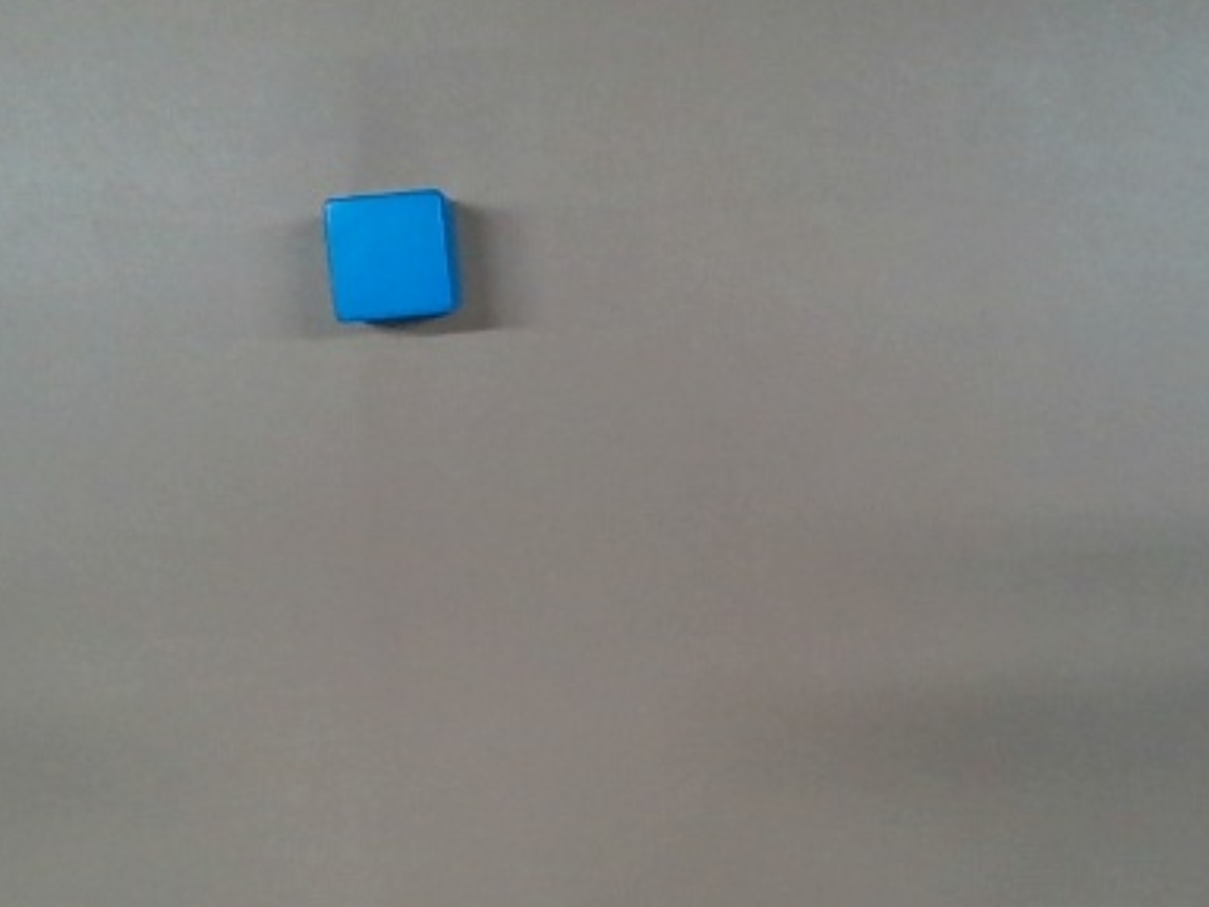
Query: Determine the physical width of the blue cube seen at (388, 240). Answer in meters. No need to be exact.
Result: Looks like 0.05 meters.
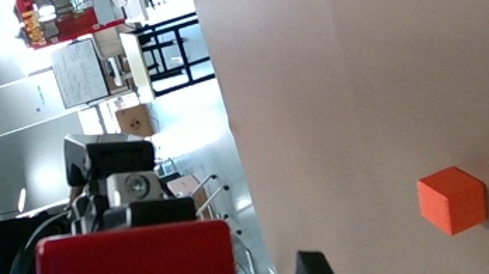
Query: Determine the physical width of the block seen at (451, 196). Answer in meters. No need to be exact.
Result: Looks like 0.07 meters.
